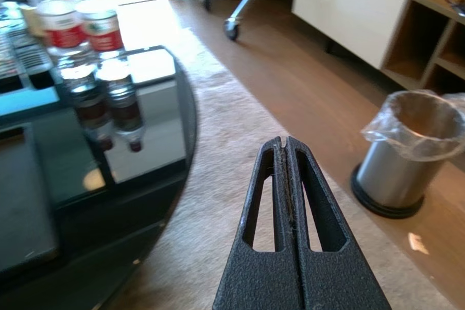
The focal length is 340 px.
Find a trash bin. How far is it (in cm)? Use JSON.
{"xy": [425, 142], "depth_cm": 76.1}
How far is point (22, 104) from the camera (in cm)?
53.7
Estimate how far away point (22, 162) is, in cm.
43.8
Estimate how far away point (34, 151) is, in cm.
45.4
